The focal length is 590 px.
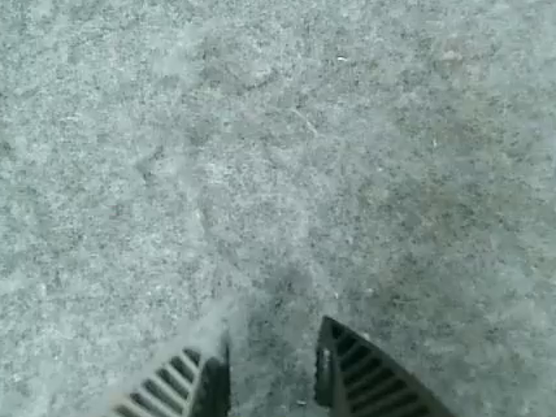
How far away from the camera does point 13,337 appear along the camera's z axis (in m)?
0.159

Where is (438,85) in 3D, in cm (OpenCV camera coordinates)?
(4.9, -3.8, 18.5)

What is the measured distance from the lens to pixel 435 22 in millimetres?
193

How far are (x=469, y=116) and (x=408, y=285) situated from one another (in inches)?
2.23

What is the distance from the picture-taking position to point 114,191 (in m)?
0.174

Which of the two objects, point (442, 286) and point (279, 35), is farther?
point (279, 35)

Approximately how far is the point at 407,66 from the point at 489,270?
6.8 cm

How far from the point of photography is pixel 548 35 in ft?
0.626

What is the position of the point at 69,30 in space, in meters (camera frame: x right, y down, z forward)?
(-0.067, -0.057, 0.194)

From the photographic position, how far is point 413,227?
0.169 m

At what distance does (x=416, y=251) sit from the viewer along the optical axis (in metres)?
0.166

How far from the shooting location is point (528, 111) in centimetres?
18.2

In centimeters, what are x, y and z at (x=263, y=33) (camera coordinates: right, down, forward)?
(-0.5, -5.6, 19.2)

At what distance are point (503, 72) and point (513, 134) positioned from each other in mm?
21

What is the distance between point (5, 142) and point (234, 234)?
0.076 meters

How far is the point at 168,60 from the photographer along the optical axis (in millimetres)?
189

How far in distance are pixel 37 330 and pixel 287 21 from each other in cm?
12.1

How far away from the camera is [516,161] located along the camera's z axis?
0.576ft

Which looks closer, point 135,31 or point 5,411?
point 5,411

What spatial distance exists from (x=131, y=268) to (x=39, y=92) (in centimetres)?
6.5

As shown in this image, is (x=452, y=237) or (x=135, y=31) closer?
(x=452, y=237)
